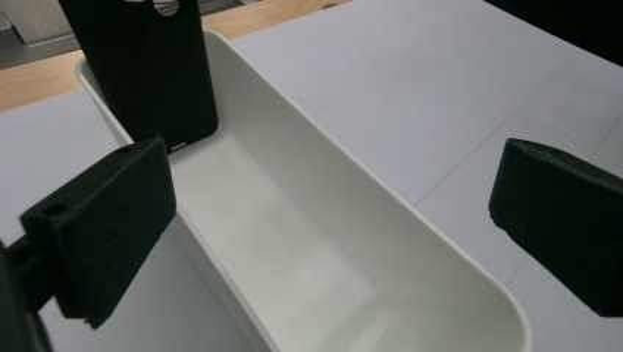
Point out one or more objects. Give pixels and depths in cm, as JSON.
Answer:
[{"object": "desk", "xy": [441, 88], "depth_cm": 39.6}, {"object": "white bin", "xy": [410, 242], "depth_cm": 17.4}, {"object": "phone case", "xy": [147, 66], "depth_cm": 22.1}]

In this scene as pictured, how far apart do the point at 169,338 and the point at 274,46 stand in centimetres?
33.9

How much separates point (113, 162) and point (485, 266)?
0.272 m

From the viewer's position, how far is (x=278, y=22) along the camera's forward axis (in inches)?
18.89

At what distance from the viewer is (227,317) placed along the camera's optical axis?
0.207m

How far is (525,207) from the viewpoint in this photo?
0.257 ft

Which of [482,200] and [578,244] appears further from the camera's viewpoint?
[482,200]

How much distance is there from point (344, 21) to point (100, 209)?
47.7 centimetres

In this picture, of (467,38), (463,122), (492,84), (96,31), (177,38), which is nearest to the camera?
(96,31)

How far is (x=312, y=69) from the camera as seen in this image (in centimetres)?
38.4

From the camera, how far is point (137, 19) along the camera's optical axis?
0.201m

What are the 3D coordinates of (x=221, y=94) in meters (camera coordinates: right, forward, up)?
(-0.078, 0.273, 0.070)

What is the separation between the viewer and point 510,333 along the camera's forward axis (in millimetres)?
137

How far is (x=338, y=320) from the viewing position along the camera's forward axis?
0.702ft

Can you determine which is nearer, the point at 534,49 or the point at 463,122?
the point at 463,122

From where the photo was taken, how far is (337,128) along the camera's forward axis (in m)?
0.328

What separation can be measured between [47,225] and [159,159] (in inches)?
1.29

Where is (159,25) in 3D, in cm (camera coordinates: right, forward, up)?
(-10.2, 21.2, 10.1)
